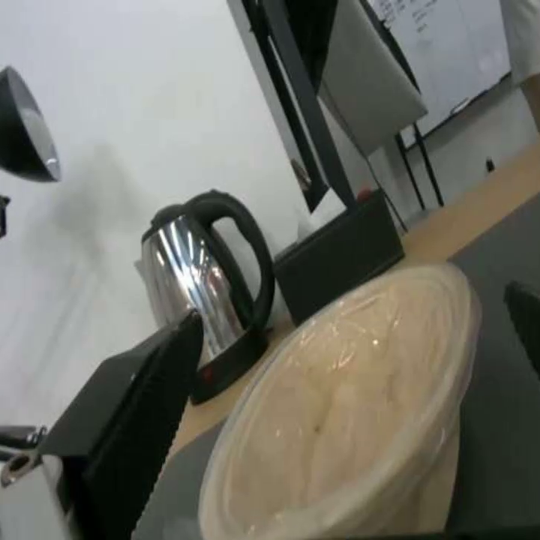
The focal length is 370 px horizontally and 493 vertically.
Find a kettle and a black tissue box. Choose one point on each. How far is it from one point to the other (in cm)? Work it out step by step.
Kettle: at (190, 268), depth ≈ 59.0 cm
Black tissue box: at (345, 253), depth ≈ 62.3 cm
Difference across the image ≈ 25.3 cm
Depth difference = 62.3 - 59.0 = 3.3 cm
Distance = √(difference across the image² + depth difference²) = √(25.3² + 3.3²) = 25.5 cm
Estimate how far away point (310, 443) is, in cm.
24.5
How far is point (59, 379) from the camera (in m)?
0.700
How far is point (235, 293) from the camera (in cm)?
62.8
